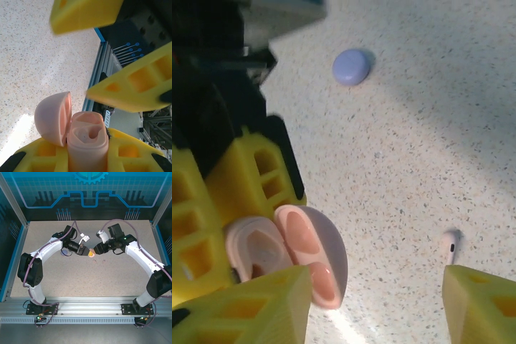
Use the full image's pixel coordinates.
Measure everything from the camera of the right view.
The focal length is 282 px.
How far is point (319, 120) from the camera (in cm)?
37.3
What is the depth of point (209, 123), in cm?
11.1
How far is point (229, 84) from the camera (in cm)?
10.7
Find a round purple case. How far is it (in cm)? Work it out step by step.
Pixel: (351, 66)
Opposite edges: (332, 67), (371, 67)
Size in the image = 371 − 332 = 39 px
True size ≈ 5.1 cm
Distance = focal length × true size ÷ size in the image = 282 × 5.1 ÷ 39 = 36.9 cm
